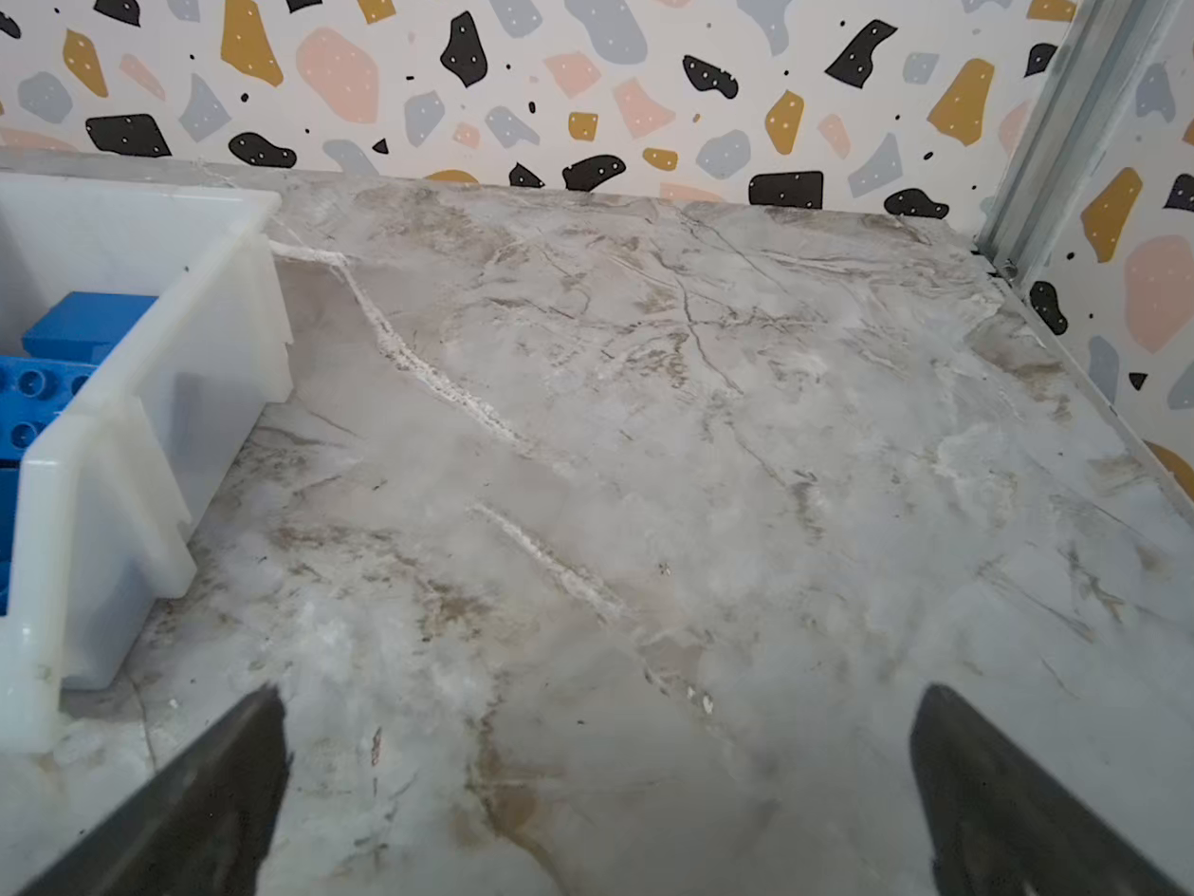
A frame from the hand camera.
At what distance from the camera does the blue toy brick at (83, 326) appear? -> 255 millimeters
